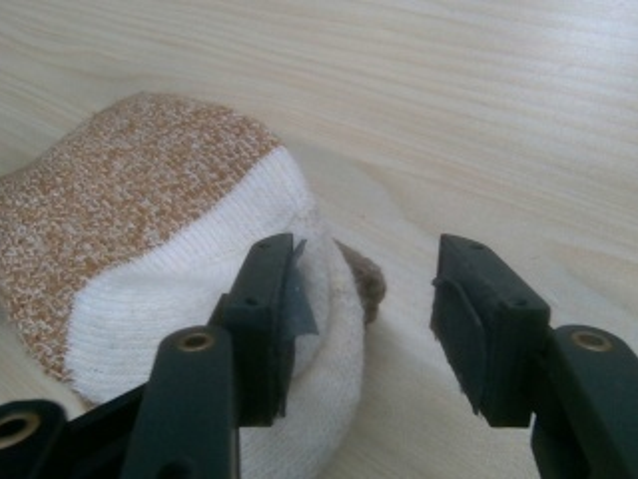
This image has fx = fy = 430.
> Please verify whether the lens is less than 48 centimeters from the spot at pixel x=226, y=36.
yes
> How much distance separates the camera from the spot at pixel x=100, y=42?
The depth is 27.8 centimeters.
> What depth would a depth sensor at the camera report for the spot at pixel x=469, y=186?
The spot at pixel x=469, y=186 sits about 17.0 centimeters away.
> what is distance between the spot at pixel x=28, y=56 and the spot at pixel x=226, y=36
Around 14.8 centimeters, point to point.
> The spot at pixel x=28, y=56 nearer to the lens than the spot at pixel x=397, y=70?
no
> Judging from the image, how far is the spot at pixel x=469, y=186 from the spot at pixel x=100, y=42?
Approximately 25.0 centimeters.
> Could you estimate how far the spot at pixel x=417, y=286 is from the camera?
About 15.7 centimeters.
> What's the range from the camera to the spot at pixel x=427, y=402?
The camera is 13.9 centimeters from the spot at pixel x=427, y=402.
